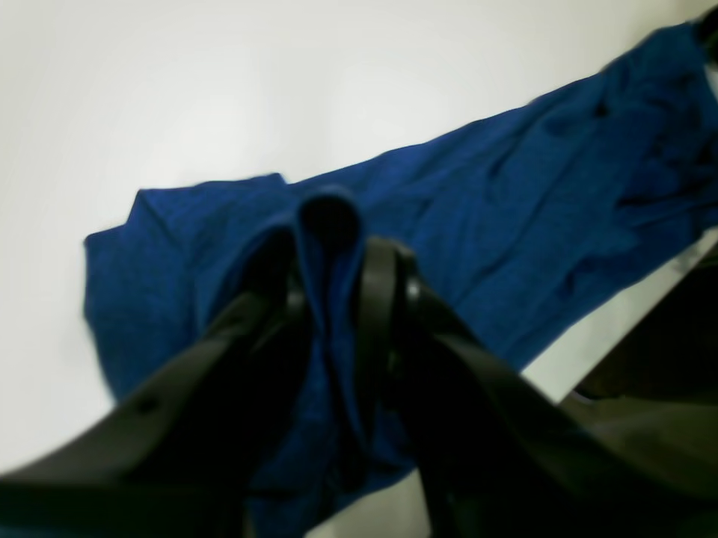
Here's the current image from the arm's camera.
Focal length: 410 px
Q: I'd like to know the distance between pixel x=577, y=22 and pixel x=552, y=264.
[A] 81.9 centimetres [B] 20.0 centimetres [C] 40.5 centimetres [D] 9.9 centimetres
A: B
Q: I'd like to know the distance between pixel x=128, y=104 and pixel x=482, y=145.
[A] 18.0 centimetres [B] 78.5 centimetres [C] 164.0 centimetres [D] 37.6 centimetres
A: A
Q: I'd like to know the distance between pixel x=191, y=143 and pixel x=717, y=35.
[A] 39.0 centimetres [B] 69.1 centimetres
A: A
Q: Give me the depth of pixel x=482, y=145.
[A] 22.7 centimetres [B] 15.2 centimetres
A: A
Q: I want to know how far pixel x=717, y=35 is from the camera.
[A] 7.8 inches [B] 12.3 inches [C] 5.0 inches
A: B
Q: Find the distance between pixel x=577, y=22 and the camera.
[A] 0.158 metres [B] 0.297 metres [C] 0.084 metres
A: B
